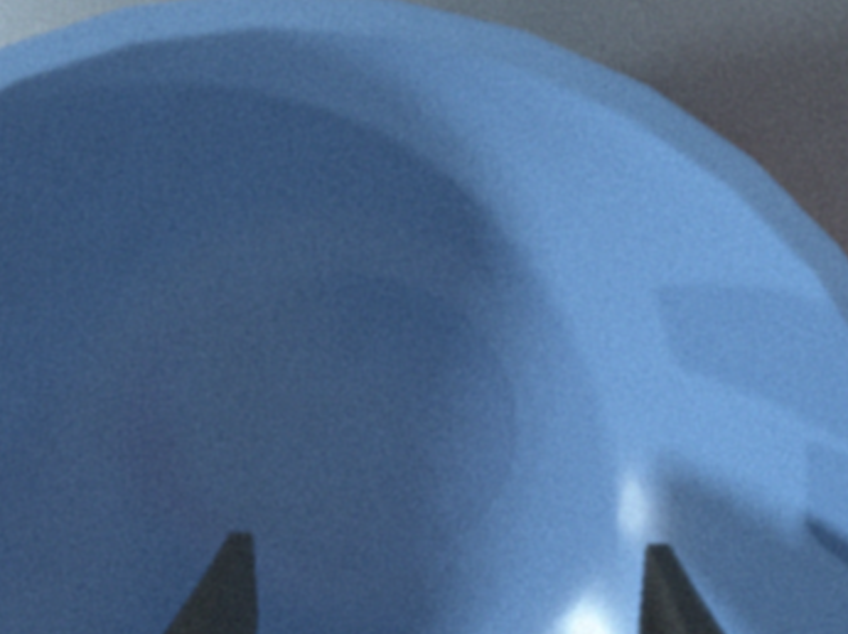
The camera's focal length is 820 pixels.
end effector approach offset of the bowl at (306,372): 3.8 centimetres
depth to point (468,168): 10.6 centimetres
measured fingertip distance to point (519,200): 4.8 centimetres
left-right and up-down from the gripper axis to the bowl: 2.3 centimetres left; 0.7 centimetres up
fingertip-to-point (170,360) lateral offset: 4.4 centimetres left
end effector lateral offset to point (468,168): 0.2 centimetres right
gripper-frame up/down to point (468,168): 4.3 centimetres up
